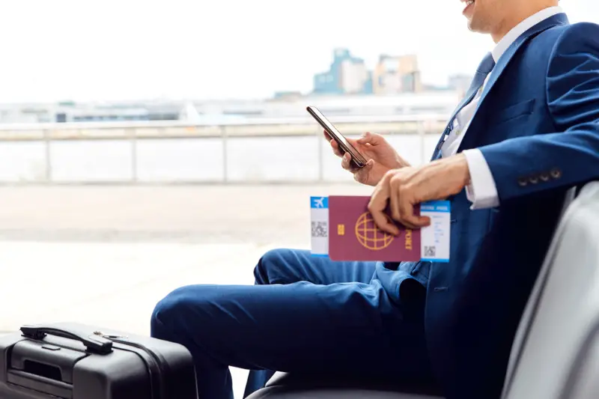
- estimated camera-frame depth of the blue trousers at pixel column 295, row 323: 1.688 metres
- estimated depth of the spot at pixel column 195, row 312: 1.710 metres
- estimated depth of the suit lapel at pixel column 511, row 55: 1.592 metres
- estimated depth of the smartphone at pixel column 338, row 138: 1.733 metres
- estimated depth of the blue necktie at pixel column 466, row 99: 1.788 metres
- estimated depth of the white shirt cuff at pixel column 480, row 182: 1.448 metres
